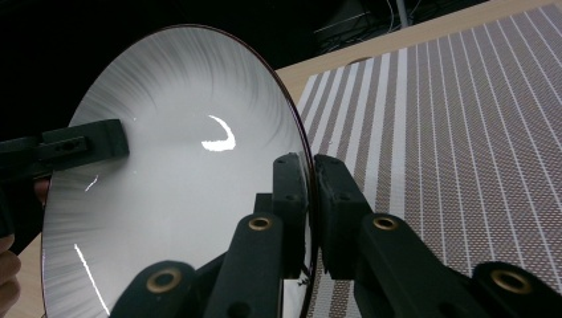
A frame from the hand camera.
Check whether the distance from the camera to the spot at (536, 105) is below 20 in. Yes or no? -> yes
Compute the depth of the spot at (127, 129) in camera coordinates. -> 181 mm
